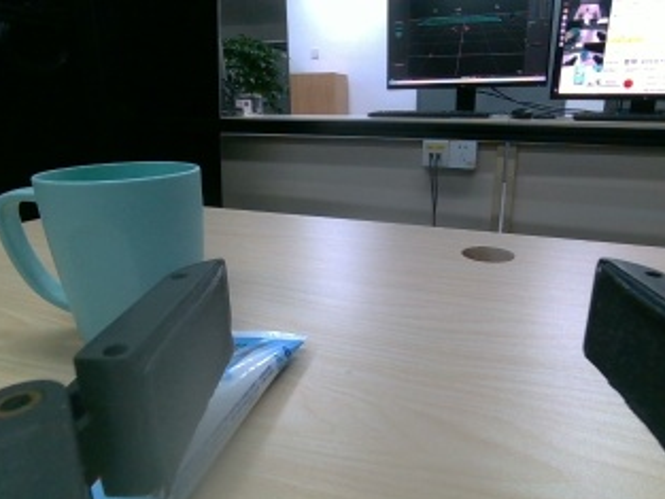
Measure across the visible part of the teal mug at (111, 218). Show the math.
Real size ≈ 11.8 cm
Opposite edges: (26, 281), (187, 164)
Size in the image = √((187 − 26)² + (281 − 164)²) = 199 px
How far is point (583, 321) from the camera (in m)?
0.30
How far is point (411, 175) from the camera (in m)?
1.51
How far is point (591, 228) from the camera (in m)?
1.41
